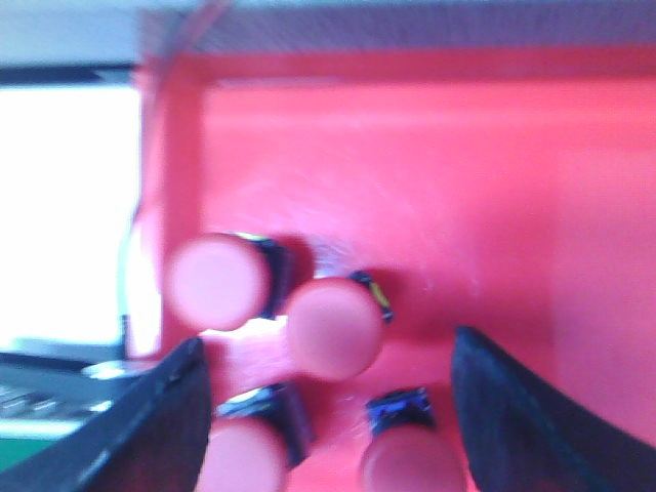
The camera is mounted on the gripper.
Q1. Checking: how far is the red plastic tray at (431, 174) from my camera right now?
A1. About 25.5 cm

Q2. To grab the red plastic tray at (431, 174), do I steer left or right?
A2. Right

